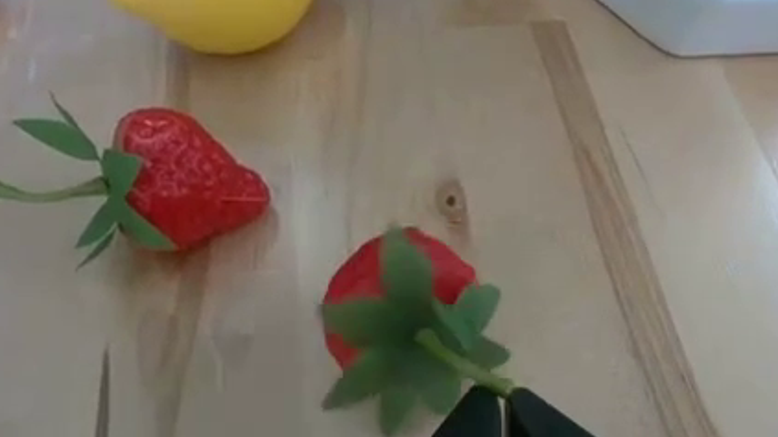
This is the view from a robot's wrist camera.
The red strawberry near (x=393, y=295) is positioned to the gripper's left.
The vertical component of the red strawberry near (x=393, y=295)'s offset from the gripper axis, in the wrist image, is 0.018 m up.
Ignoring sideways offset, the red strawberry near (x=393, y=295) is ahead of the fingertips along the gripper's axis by 0.013 m.
